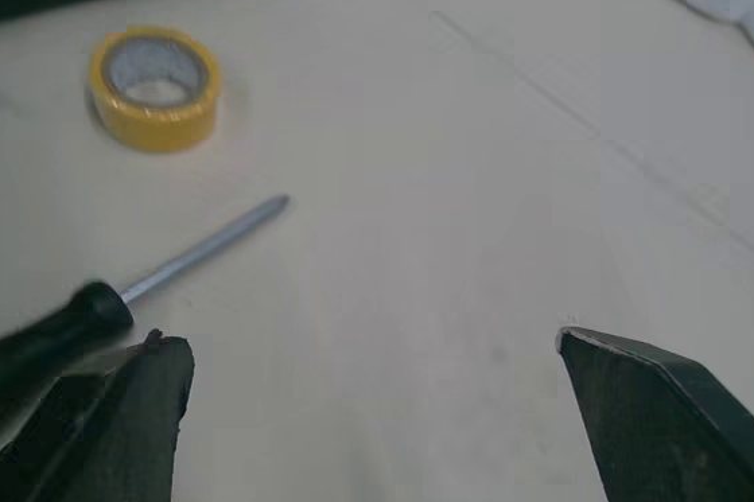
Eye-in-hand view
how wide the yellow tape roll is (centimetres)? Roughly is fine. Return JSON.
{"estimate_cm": 4}
